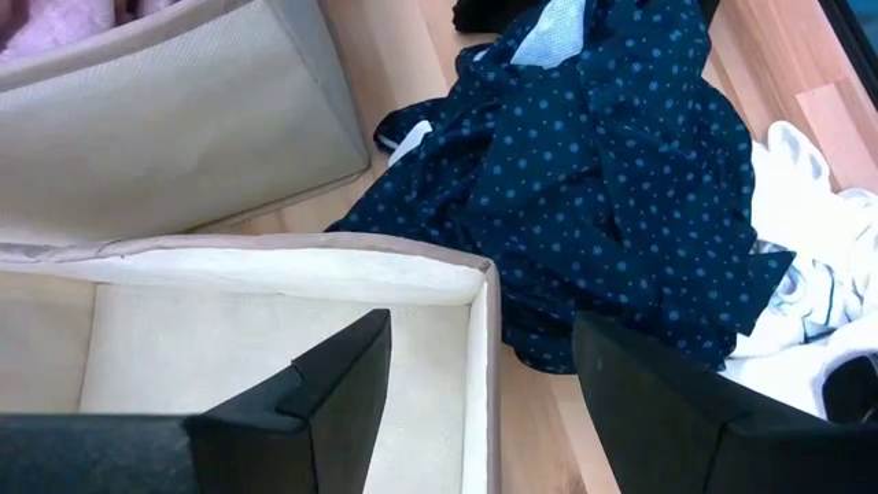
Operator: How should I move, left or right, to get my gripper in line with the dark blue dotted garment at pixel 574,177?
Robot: Right
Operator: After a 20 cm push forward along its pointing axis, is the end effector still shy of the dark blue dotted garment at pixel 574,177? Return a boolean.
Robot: False
